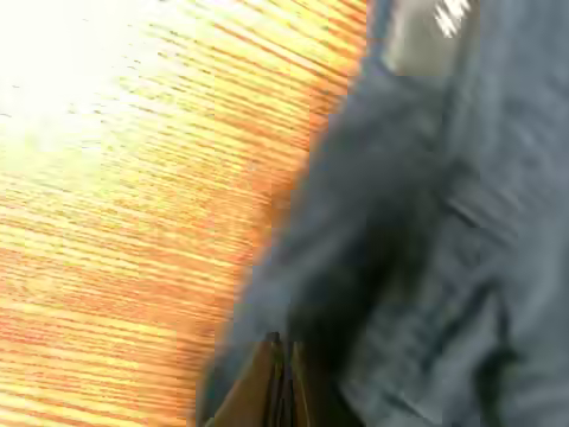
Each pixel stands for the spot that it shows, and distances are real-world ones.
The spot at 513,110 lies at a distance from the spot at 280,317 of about 4.1 in.
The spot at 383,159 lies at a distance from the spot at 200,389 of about 3.8 in.
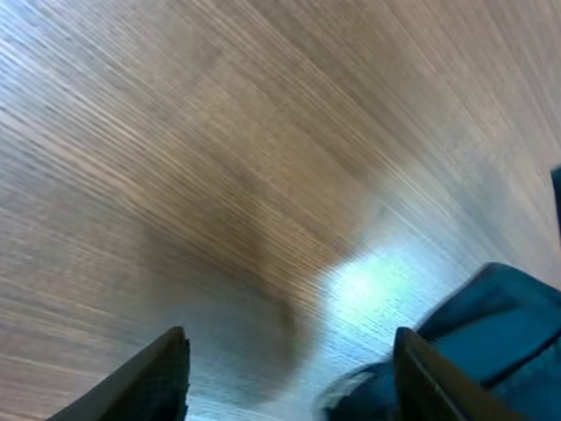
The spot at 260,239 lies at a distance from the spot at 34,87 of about 5.7 in.
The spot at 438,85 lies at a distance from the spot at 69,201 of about 10.7 in.
